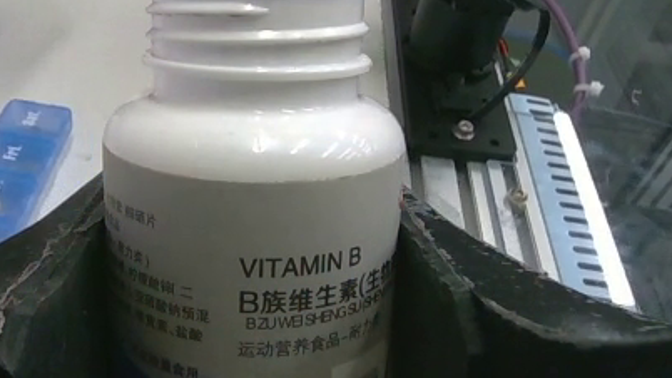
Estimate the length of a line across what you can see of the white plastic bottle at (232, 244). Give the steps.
Actual size: about 4.4 cm
Edge pixels: (109, 244), (393, 244)
Apparent size = 393 - 109 = 284 px
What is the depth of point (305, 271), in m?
0.092
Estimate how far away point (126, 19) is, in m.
0.495
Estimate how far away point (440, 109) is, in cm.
43.6
